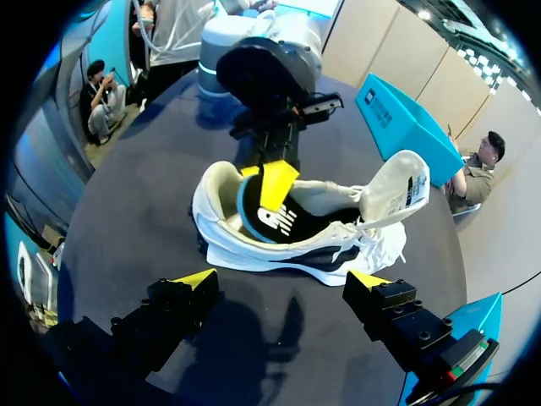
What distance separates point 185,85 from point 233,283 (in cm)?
55.7

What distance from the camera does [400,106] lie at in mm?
323

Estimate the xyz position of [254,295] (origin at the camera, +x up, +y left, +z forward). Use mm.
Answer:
(-104, 34, 191)

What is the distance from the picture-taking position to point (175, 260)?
0.610ft

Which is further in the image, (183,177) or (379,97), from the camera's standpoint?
(379,97)

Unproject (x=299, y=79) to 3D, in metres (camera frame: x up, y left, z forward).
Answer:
(0.125, -0.017, 0.140)

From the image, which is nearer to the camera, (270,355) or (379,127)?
(270,355)

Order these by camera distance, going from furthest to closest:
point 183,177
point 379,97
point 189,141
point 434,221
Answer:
point 379,97 → point 434,221 → point 189,141 → point 183,177

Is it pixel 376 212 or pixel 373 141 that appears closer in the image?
pixel 376 212

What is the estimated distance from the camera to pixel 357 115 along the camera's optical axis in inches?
19.58

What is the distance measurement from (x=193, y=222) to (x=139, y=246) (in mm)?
90

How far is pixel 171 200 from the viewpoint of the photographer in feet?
0.730

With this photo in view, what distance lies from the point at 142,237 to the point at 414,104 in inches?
37.41

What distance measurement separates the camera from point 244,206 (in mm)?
131

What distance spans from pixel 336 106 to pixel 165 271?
0.854 feet

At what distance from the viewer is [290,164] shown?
0.458 feet

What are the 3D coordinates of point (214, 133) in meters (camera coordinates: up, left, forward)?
(0.145, 0.132, 0.305)

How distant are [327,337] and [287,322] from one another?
0.195ft

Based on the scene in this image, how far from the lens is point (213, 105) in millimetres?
352

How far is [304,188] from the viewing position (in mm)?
165

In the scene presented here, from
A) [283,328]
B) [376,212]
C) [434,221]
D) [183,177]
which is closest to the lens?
[376,212]

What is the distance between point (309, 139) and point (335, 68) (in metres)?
1.768

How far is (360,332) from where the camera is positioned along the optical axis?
18.9 cm
